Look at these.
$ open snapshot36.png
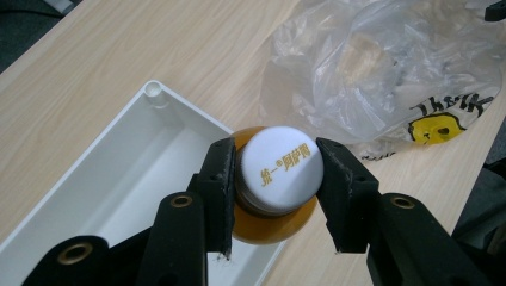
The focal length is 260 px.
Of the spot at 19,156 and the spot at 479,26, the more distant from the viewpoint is the spot at 479,26.
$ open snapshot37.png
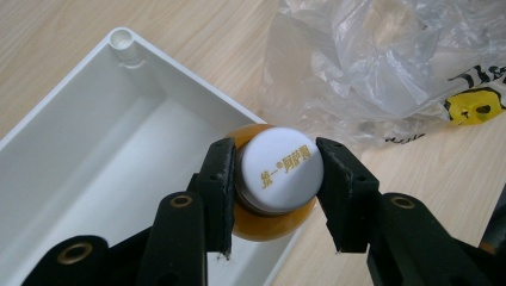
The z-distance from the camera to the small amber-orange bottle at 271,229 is 10.7 cm.
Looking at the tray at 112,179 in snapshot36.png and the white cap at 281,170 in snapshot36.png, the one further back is the tray.
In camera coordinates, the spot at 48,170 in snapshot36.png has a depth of 32.1 cm.
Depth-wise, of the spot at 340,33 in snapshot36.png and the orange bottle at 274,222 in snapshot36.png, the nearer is the orange bottle at 274,222 in snapshot36.png.
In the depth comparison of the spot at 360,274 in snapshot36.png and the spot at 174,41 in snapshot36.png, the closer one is the spot at 360,274 in snapshot36.png.
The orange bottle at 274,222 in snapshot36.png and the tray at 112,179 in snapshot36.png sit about 25.6 cm from each other.
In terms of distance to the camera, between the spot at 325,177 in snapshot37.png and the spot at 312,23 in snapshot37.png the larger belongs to the spot at 312,23 in snapshot37.png.
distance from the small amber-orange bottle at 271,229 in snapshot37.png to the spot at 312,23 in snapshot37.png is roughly 18.2 cm
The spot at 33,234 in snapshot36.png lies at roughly 24.2 cm from the camera.
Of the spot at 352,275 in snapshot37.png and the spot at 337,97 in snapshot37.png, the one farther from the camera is the spot at 352,275 in snapshot37.png.
